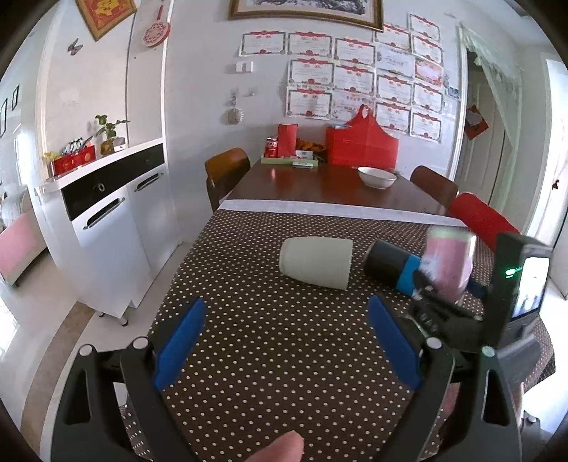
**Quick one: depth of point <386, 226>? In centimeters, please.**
54.5 centimeters

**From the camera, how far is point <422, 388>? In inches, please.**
1.8 inches

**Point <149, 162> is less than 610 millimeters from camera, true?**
no

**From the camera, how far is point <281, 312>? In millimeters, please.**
305 millimeters

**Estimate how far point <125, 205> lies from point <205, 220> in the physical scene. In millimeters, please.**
712 millimeters

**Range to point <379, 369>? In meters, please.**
0.223 meters

